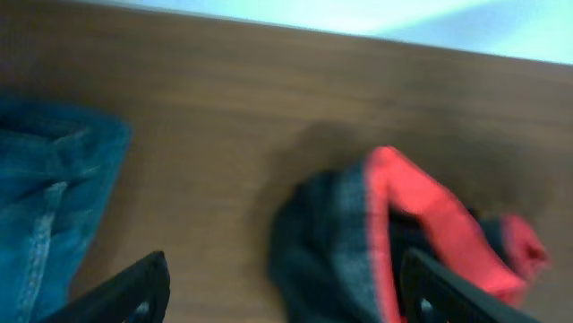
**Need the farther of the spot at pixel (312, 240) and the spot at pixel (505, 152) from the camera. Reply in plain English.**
Between the spot at pixel (505, 152) and the spot at pixel (312, 240), the one that lies farther from the camera is the spot at pixel (505, 152).

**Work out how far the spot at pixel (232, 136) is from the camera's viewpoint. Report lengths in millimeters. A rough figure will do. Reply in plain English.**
The spot at pixel (232, 136) sits 369 mm from the camera.

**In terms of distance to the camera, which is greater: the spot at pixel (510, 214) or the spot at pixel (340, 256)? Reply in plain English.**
In this photo, of the spot at pixel (510, 214) and the spot at pixel (340, 256), the more distant one is the spot at pixel (510, 214).

